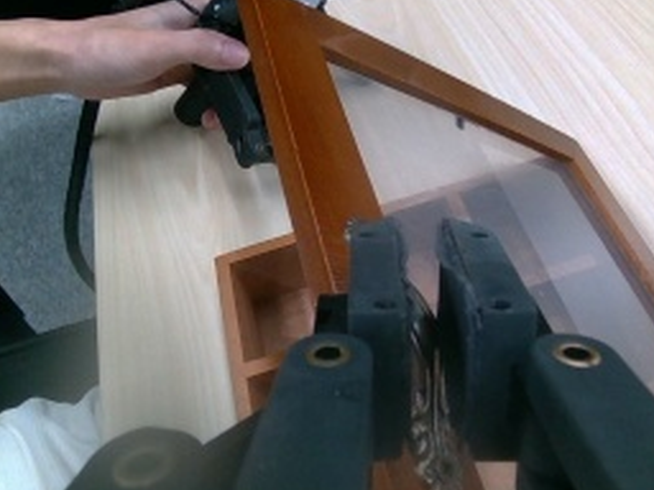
- am i right that the spot at column 524, row 82 is further from camera than the point at pixel column 433, row 424
(Y/N)
- Y
- I want to know how far the spot at column 392, row 335 is from the camera. (Unit: inches)
- 3.1 inches
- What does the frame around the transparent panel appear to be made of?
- The frame appears to be made of brown wood.
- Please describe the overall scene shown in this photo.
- A dark two-fingered gripper is positioned above a brown compartmented box with a framed, transparent lid, which rests on a light wood-grain table. At the upper left, a person's hand is holding a black device. A grey floor is visible beyond the edge of the table.
- I need to know: is the spot at column 190, row 90 over 9 inches from the camera? (Y/N)
- Y
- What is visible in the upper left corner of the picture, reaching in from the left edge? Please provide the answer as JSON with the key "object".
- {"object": "human hand"}
- Relative to the camera, is the spot at column 504, row 126 nearer than the spot at column 172, row 207? (Y/N)
- Y
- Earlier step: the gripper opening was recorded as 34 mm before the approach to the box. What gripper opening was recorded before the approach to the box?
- 34 mm
